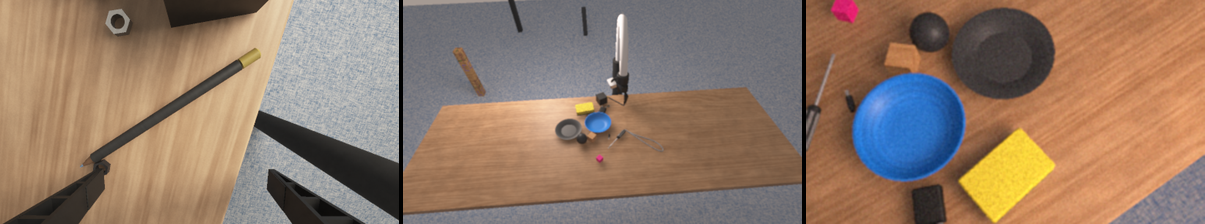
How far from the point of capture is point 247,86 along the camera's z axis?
0.129m

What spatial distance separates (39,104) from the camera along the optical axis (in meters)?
0.121

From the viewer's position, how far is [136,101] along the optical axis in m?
0.126

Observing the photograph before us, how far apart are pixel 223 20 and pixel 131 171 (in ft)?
0.385

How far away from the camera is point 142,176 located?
134mm

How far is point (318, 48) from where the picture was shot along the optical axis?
1.042 metres

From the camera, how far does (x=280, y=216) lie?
1.177 meters

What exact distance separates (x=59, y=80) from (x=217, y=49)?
0.104m

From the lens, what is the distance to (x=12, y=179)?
12.7 centimetres

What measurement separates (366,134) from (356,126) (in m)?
0.079

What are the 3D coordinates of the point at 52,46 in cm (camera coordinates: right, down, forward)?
(-9.3, -4.1, 11.7)

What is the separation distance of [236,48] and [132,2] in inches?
2.76

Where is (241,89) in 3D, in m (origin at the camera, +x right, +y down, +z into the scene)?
(0.027, -0.015, 0.130)

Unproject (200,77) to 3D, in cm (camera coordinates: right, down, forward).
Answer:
(0.0, -2.3, 12.6)

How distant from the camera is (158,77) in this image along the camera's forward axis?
0.124m

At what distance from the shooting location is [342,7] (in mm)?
1020

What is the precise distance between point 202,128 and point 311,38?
3.701 feet
